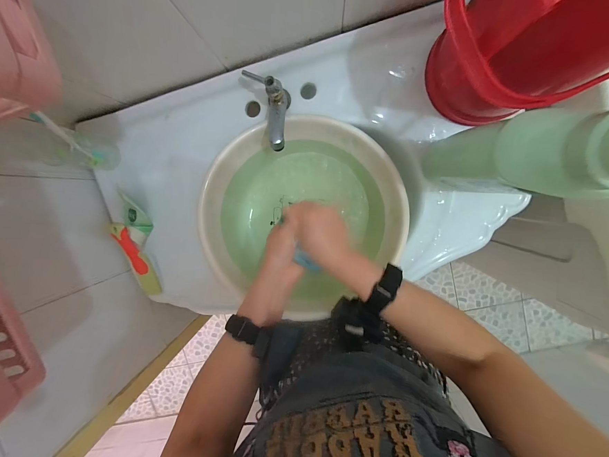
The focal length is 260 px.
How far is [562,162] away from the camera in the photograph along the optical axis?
216 millimetres

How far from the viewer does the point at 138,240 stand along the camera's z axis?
498mm

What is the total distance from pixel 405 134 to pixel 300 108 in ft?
0.623

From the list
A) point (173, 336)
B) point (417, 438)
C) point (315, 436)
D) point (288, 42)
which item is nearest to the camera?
point (417, 438)

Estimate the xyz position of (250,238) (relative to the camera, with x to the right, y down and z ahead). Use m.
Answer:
(-0.108, 0.020, 0.524)

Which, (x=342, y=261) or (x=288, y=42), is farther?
(x=288, y=42)

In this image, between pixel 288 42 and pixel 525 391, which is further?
pixel 288 42

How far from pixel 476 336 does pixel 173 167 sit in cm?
55.4

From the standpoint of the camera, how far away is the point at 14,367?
27.2 cm

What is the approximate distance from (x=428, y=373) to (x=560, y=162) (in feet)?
1.034

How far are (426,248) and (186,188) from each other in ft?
1.596

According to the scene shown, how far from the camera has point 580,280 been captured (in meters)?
0.495

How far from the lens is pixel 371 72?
44.4cm

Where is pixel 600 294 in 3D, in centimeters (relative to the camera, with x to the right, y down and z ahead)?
(51.5, 11.4, 45.3)

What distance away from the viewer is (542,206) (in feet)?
1.796

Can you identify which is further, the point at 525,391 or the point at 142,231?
the point at 142,231

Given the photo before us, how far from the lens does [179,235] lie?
1.771ft

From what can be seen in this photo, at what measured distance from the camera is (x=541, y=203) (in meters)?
0.548

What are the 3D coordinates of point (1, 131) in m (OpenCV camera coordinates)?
(-0.440, -0.141, 0.379)

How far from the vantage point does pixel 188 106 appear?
476 mm

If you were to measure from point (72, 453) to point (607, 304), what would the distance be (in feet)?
2.921

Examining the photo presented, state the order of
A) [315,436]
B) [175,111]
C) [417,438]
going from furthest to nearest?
[175,111] → [315,436] → [417,438]

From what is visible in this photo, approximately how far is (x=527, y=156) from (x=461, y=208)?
0.244 metres
